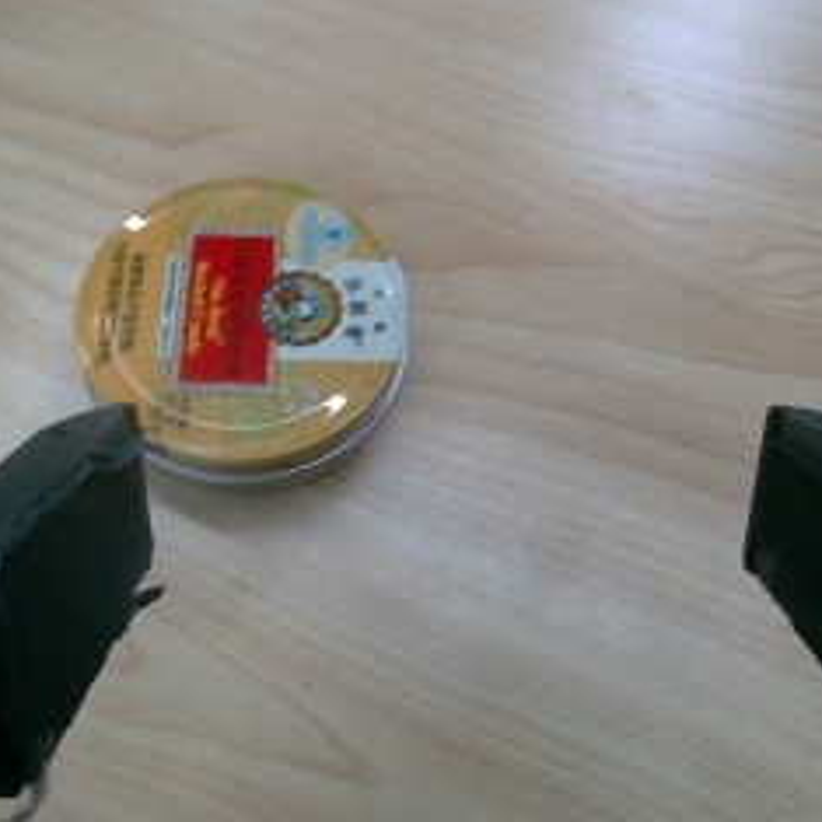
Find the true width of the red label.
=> 1.5 cm
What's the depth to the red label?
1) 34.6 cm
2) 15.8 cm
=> 2
